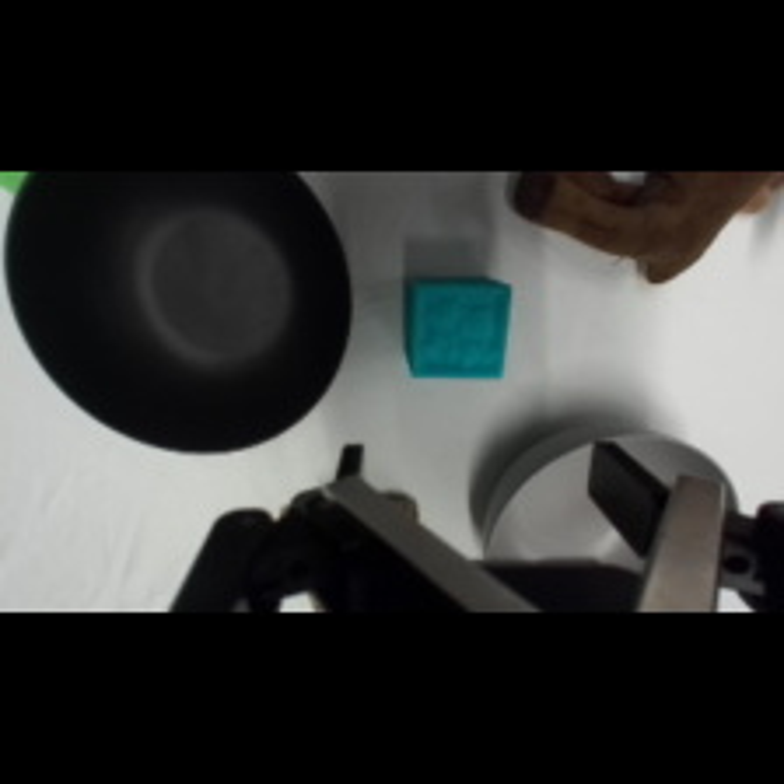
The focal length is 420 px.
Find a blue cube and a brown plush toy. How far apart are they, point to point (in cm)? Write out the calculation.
Blue cube: pixel (453, 327), depth ≈ 24.9 cm
Brown plush toy: pixel (666, 225), depth ≈ 24.3 cm
Offset across the image ≈ 13.5 cm
Depth offset = 24.9 - 24.3 = 0.6 cm
Straight-line distance = sqrt(offset across the image^2 + depth offset^2) = sqrt(13.5^2 + 0.6^2) = 13.5 cm
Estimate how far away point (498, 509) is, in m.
0.28
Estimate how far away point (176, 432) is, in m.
0.26
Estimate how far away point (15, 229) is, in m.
0.21
